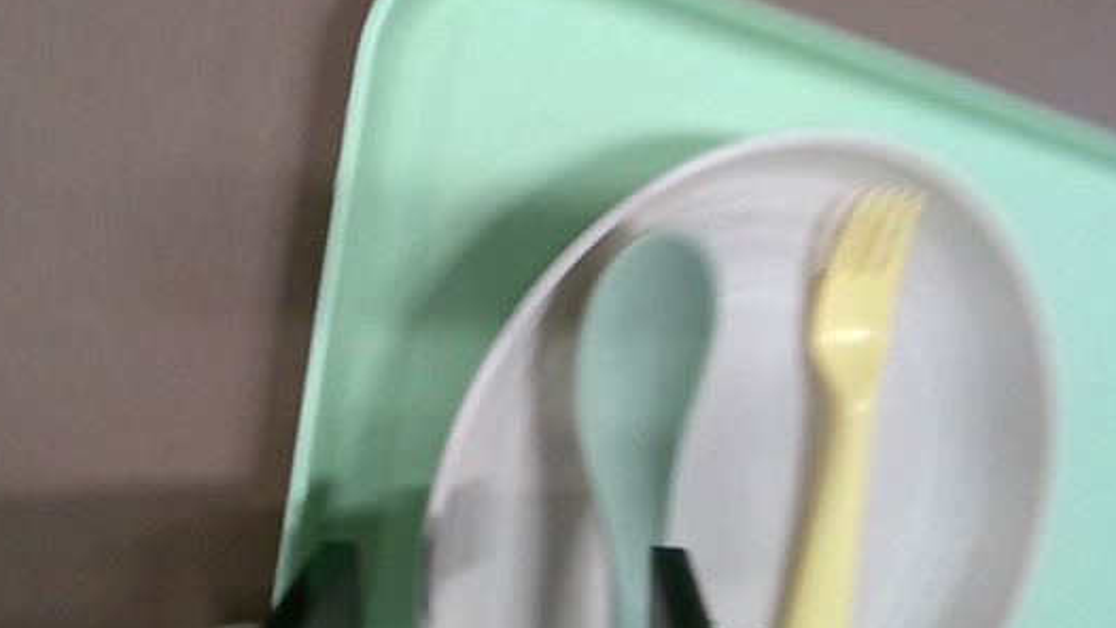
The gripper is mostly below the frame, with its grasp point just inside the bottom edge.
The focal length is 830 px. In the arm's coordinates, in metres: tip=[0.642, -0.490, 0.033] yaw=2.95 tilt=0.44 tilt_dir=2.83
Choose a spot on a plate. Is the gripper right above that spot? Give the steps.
Plate: pixel (516, 561)
Going straight down, the gripper lands at: (459, 564)
Error right in the picture ≈ 0.016 m
Error up in the picture ≈ -0.004 m
Picture right, in the arm's axes = (cos(yaw), sin(yaw)) = (cos(2.95), sin(2.95)) = (-0.982, 0.190)
Picture up, in the arm's axes = (-sin(yaw), cos(yaw)) = (-0.190, -0.982)
Move = error right · picture right + error up · picture up = 0.016 · (-0.982, 0.190) + (-0.004) · (-0.190, -0.982) = (-0.015, 0.007) m
Target = tip + move = (0.642, -0.490) + (-0.015, 0.007) = (0.627, -0.483) m
Length of the move = √((-0.015)² + 0.007²) = 0.017 m
Lined up (within 0.02 m)? 0.017 < 0.02, so yes
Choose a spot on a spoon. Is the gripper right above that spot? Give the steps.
Spoon: pixel (648, 308)
Going straight down, the gripper lands at: (459, 564)
Error right in the picture ≈ 0.040 m
Error up in the picture ≈ 0.058 m
Picture right, in the arm's axes = (cos(yaw), sin(yaw)) = (cos(2.95), sin(2.95)) = (-0.982, 0.190)
Picture up, in the arm's axes = (-sin(yaw), cos(yaw)) = (-0.190, -0.982)
Move = error right · picture right + error up · picture up = 0.040 · (-0.982, 0.190) + 0.058 · (-0.190, -0.982) = (-0.050, -0.049) m
Target = tip + move = (0.642, -0.490) + (-0.050, -0.049) = (0.592, -0.539) m
Length of the move = √((-0.050)² + (-0.049)²) = 0.070 m
Lined up (within 0.02 m)? 0.070 ≥ 0.02, so no
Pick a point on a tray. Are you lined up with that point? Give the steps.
Tray: pixel (539, 68)
Going straight down, the gripper lands at: (459, 564)
Error right in the picture ≈ 0.026 m
Error up in the picture ≈ 0.112 m
Picture right, in the arm's axes = (cos(yaw), sin(yaw)) = (cos(2.95), sin(2.95)) = (-0.982, 0.190)
Picture up, in the arm's axes = (-sin(yaw), cos(yaw)) = (-0.190, -0.982)
Move = error right · picture right + error up · picture up = 0.026 · (-0.982, 0.190) + 0.112 · (-0.190, -0.982) = (-0.047, -0.105) m
Target = tip + move = (0.642, -0.490) + (-0.047, -0.105) = (0.595, -0.595) m
Length of the move = √((-0.047)² + (-0.105)²) = 0.115 m
Lined up (within 0.02 m)? 0.115 ≥ 0.02, so no
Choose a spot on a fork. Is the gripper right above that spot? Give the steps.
Fork: pixel (856, 291)
Going straight down, the gripper lands at: (459, 564)
Error right in the picture ≈ 0.116 m
Error up in the picture ≈ 0.055 m
Picture right, in the arm's axes = (cos(yaw), sin(yaw)) = (cos(2.95), sin(2.95)) = (-0.982, 0.190)
Picture up, in the arm's axes = (-sin(yaw), cos(yaw)) = (-0.190, -0.982)
Move = error right · picture right + error up · picture up = 0.116 · (-0.982, 0.190) + 0.055 · (-0.190, -0.982) = (-0.124, -0.032) m
Target = tip + move = (0.642, -0.490) + (-0.124, -0.032) = (0.518, -0.522) m
Length of the move = √((-0.124)² + (-0.032)²) = 0.128 m
Lined up (within 0.02 m)? 0.128 ≥ 0.02, so no
